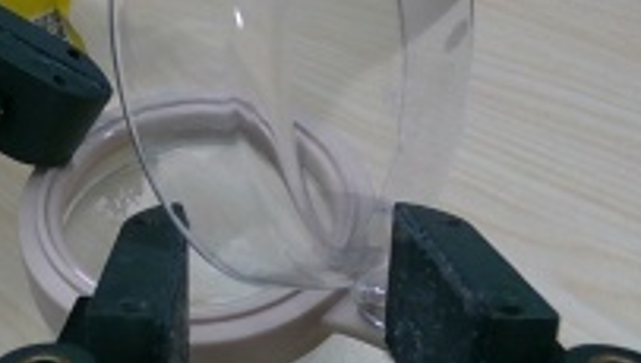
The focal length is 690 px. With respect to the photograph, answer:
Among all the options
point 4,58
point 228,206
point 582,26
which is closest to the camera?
point 228,206

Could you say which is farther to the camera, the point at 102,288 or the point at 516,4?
the point at 516,4

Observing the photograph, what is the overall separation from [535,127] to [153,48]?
270 mm

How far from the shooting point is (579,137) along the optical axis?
13.07 inches

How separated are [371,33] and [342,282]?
4.2 centimetres

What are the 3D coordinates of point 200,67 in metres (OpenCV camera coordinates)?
(-0.017, -0.016, 0.094)

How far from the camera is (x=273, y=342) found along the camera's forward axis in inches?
4.56

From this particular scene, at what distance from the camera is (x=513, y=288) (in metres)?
0.08

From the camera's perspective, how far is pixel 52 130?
0.15m

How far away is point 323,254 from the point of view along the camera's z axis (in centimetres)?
11.1

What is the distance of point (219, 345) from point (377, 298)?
0.100 feet

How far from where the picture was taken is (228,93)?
0.10 metres

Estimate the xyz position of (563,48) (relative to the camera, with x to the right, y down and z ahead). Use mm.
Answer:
(127, -70, 386)

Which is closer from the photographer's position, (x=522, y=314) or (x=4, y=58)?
(x=522, y=314)

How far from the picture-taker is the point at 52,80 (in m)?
0.15

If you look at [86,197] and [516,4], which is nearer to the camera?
[86,197]

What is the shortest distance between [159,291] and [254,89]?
3.3 cm

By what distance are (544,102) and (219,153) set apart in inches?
11.13

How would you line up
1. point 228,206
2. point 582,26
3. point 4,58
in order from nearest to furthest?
point 228,206, point 4,58, point 582,26

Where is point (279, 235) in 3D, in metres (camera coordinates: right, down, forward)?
(-0.006, 0.008, 0.103)

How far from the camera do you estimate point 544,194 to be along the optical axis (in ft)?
0.99

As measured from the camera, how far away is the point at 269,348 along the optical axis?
0.382ft

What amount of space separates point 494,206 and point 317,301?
0.19 m
